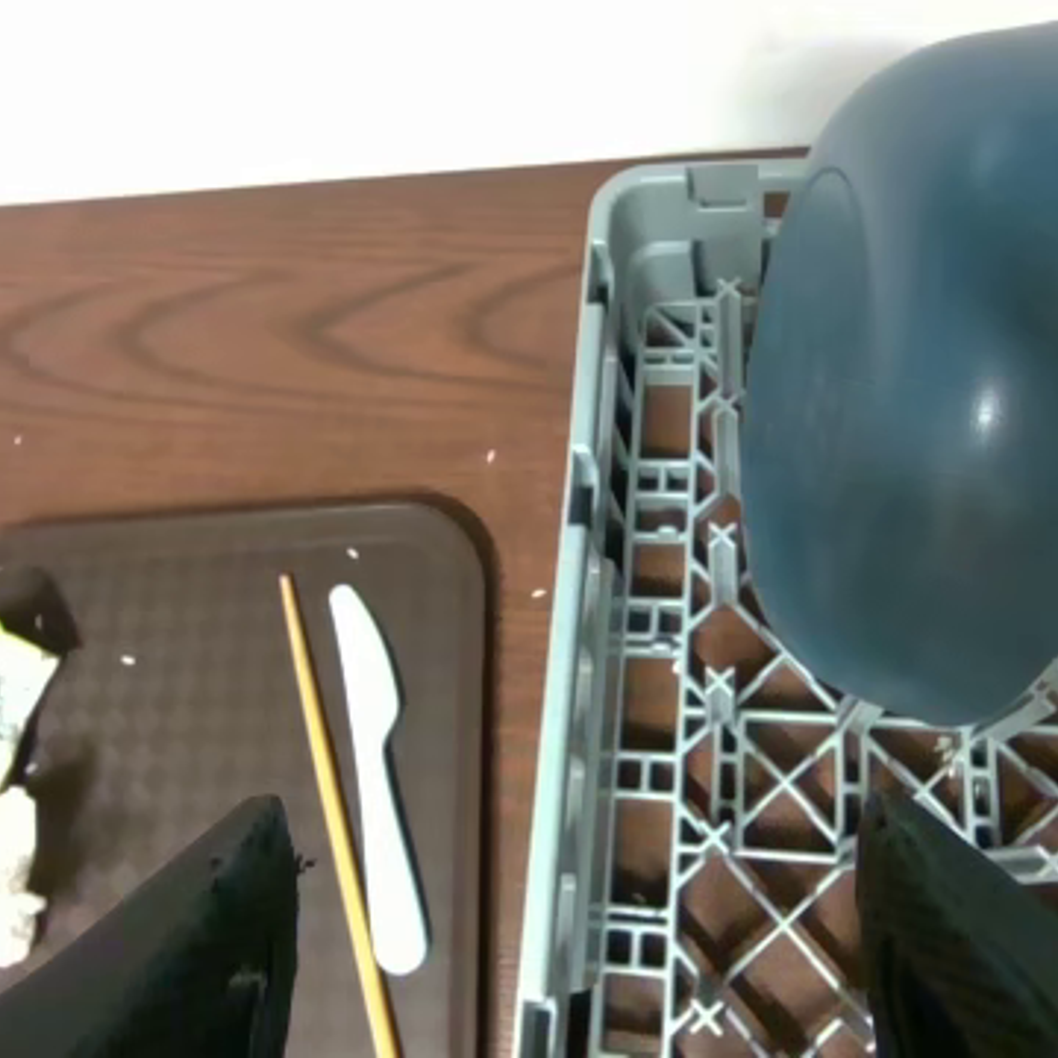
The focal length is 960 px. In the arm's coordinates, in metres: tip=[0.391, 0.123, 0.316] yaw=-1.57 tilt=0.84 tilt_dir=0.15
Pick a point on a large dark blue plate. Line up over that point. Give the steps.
Large dark blue plate: pixel (965, 351)
Going straight down, the gripper lands at: (714, 916)
Error right in the picture ~ 0.067 m
Error up in the picture ~ 0.109 m
Picture right, in the arm's axes = (cos(yaw), sin(yaw)) = (cos(-1.57), sin(-1.57)) = (0.001, -1.000)
Picture up, in the arm's axes = (-sin(yaw), cos(yaw)) = (1.000, 0.001)
Move = error right * picture right + error up * picture up = 0.067 * (0.001, -1.000) + 0.109 * (1.000, 0.001) = (0.109, -0.067) m
Target = tip + move = (0.391, 0.123) + (0.109, -0.067) = (0.500, 0.056) m
Length of the move = sqrt(0.109**2 + (-0.067)**2) = 0.128 m
Lined up before moving (within 0.02 m)? 0.128 >= 0.02, so no
